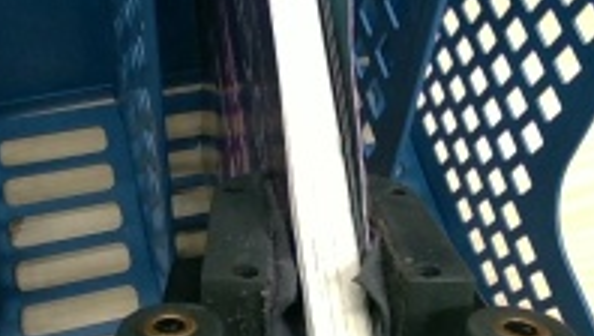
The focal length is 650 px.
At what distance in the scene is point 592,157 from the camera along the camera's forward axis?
0.423 m

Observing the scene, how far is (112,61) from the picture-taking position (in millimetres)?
347

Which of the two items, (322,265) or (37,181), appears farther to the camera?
(37,181)

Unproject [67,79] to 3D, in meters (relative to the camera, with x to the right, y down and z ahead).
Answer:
(-0.124, -0.048, 0.347)

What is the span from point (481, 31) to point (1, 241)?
10.24 inches

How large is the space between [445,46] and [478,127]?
4.9 centimetres

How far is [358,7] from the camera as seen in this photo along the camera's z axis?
24.6 centimetres

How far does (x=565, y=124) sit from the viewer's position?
0.893ft

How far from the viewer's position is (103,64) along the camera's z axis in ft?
1.141

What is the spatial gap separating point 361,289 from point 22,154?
306 mm

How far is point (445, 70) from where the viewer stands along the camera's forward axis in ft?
1.167

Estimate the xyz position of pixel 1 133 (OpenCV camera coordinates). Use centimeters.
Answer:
(-16.3, -1.9, 34.9)

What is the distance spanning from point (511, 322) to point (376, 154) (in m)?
0.175

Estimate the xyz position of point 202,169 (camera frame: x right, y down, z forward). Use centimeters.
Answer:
(-4.9, 0.1, 33.4)

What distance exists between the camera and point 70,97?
1.179ft

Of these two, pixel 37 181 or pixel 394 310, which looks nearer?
pixel 394 310

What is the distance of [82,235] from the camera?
13.25 inches

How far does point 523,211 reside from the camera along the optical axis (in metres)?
0.305

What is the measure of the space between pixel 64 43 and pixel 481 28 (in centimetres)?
20.3

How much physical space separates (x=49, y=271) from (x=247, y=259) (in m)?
0.277
